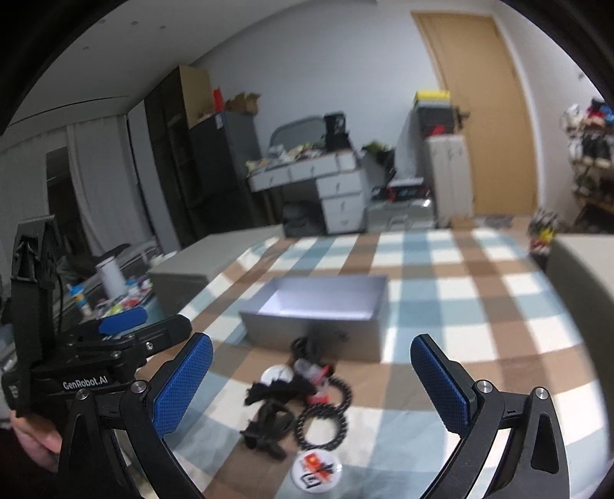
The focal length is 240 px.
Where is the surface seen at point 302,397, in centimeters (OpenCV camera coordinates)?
(-1.2, 13.9, 22.5)

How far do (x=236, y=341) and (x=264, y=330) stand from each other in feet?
0.27

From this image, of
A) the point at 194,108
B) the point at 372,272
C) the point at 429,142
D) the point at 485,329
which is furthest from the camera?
the point at 194,108

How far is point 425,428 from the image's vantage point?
6.18 inches

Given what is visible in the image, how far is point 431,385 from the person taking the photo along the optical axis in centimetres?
8.2

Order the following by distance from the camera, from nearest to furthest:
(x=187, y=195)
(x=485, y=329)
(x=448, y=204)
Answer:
(x=485, y=329), (x=448, y=204), (x=187, y=195)

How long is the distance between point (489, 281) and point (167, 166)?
3044 mm

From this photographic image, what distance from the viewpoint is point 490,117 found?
1328 millimetres

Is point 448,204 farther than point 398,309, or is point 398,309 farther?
point 448,204

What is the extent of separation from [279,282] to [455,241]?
0.41m

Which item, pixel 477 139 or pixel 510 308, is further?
pixel 477 139

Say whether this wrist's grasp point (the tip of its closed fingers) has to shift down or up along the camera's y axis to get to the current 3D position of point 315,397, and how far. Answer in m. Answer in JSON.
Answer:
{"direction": "down", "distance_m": 0.091}

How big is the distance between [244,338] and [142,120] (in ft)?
11.01

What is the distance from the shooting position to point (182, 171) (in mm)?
2217

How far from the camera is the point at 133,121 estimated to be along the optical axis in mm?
2053

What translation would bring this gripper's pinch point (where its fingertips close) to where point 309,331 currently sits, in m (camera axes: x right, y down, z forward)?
(-0.005, 0.037, 0.134)

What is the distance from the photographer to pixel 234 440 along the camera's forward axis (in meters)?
0.18

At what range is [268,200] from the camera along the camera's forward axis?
7.055ft

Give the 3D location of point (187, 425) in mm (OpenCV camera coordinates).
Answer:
(-147, 184, 201)

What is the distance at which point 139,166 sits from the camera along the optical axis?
2343mm

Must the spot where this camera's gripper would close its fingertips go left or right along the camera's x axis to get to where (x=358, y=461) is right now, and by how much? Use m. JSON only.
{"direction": "right", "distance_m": 0.037}

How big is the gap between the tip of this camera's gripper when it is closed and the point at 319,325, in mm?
128

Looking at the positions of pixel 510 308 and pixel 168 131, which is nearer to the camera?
pixel 510 308

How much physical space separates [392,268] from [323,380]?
29.2 cm

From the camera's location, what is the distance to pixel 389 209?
143.4cm

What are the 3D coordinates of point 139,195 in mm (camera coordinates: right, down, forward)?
(-2417, -988, 2538)

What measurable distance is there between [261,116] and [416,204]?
181.0 centimetres
